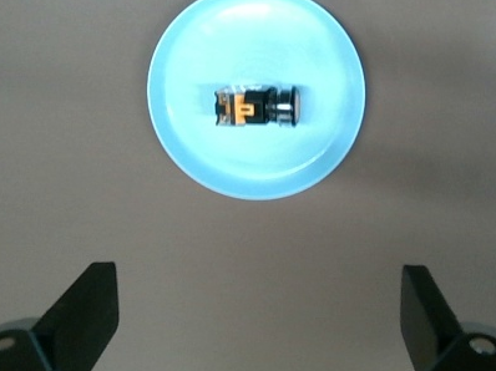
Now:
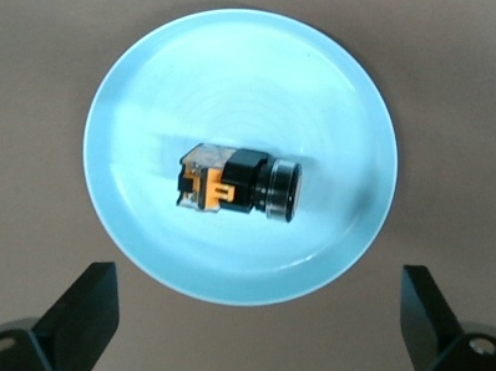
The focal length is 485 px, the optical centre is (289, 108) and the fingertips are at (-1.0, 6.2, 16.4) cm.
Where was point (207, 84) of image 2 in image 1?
[228, 43]
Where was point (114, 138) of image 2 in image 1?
[167, 92]
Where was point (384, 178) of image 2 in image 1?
[357, 91]
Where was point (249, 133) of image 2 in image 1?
[261, 74]
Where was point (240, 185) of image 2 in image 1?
[257, 103]
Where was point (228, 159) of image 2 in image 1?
[247, 89]
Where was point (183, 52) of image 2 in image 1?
[208, 22]
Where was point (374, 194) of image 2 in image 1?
[351, 104]
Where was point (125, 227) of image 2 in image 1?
[181, 152]
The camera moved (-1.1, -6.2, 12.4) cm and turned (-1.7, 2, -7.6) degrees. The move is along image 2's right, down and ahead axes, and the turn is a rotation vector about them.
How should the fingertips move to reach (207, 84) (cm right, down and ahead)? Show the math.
Same point in image 1: (228, 43)
Lens distortion: small
Without the rotation = (228, 43) rotated by (1.7, -2, 7.6) degrees = (221, 19)
Parallax in y = 19 - 84 = -65 px
Pixels from centre = 19 - 108 = -89 px
Depth = (focal length * move down - pixels from centre * move ahead) / parallax = (485 * (-6.2) - (-89) * 12.4) / (-65) = (-3007 - (-1103.6)) / (-65) = -1903.4 / (-65) = 29.3 cm
Right of the camera = (x - centre x) * depth / focal length = (207 - 289) * 29.3 / 485 = -5.0 cm
Down from the camera = (y - centre y) * depth / focal length = (84 - 108) * 29.3 / 485 = -1.4 cm
From the fingertips = (right, down, depth) - fingertips = (-5.0, -1.4, 29.3) - (-1.0, 6.2, 16.4) = (-4.0, -7.6, 12.9) cm
Between the fingers? no
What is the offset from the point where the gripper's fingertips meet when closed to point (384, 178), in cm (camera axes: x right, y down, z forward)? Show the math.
Same point in image 1: (357, 91)
Lens distortion: small
Without the rotation = (357, 91) rotated by (1.7, -2, 7.6) degrees = (343, 85)
Parallax in y = 85 - 178 = -93 px
Pixels from centre = 85 - 108 = -23 px
Depth = (focal length * move down - pixels from centre * move ahead) / parallax = (485 * (-6.2) - (-23) * 12.4) / (-93) = (-3007 - (-285.2)) / (-93) = -2721.8 / (-93) = 29.3 cm
Right of the camera = (x - centre x) * depth / focal length = (384 - 289) * 29.3 / 485 = 5.7 cm
Down from the camera = (y - centre y) * depth / focal length = (178 - 108) * 29.3 / 485 = 4.2 cm
From the fingertips = (right, down, depth) - fingertips = (5.7, 4.2, 29.3) - (-1.0, 6.2, 16.4) = (6.7, -2.0, 12.9) cm
Between the fingers? no
